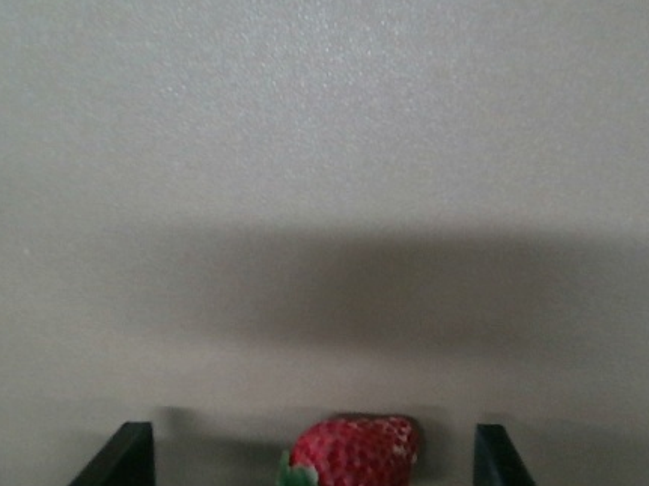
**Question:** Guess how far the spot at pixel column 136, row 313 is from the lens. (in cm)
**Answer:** 16.0

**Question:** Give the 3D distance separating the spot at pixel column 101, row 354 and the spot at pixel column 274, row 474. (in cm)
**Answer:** 5.8

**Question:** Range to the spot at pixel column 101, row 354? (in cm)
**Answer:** 16.3

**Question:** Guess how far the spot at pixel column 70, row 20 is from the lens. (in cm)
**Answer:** 15.1

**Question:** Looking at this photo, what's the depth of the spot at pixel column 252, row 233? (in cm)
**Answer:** 15.4

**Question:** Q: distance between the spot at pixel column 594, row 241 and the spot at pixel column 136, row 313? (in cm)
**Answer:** 12.2

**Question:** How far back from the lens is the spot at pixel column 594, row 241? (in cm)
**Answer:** 14.5

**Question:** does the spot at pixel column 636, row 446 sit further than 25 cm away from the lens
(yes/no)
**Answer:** no

